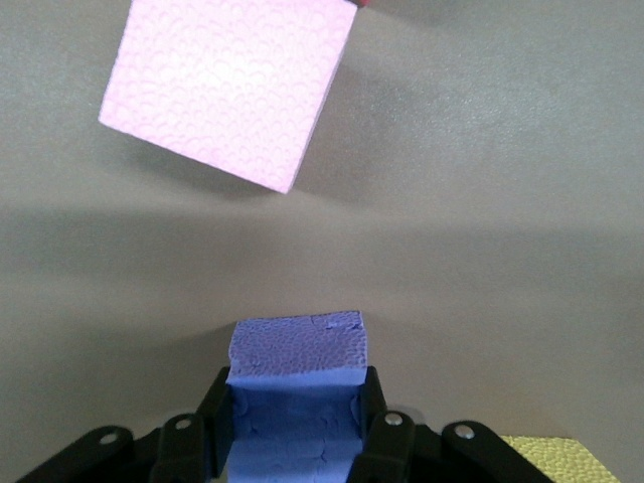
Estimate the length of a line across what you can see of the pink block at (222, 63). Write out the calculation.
Real size ≈ 5.8 cm
Endpoints: (125, 28), (324, 100)
Apparent size = √((324 - 125)² + (100 - 28)²) = 212 px
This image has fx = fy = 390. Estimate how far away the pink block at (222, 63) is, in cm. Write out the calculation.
Depth = focal length × real size / apparent size = 390 × 5.8 / 212 = 10.7 cm
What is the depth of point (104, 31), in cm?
16.3
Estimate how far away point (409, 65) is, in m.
0.17
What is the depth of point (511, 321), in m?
0.20
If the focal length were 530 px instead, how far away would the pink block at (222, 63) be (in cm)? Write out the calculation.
Depth = focal length × real size / apparent size = 530 × 5.8 / 212 = 14.5 cm
